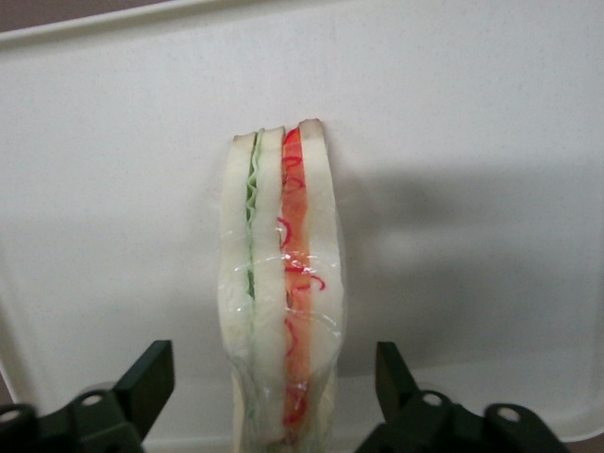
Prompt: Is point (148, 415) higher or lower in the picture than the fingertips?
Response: Lower.

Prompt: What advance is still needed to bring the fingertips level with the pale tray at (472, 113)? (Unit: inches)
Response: 1.4 in.

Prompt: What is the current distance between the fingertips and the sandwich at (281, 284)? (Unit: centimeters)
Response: 4.5 cm.

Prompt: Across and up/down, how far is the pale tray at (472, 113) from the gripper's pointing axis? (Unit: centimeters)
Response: Right: 9.5 cm; up: 10.6 cm.

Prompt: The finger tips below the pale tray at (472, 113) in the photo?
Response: Yes.

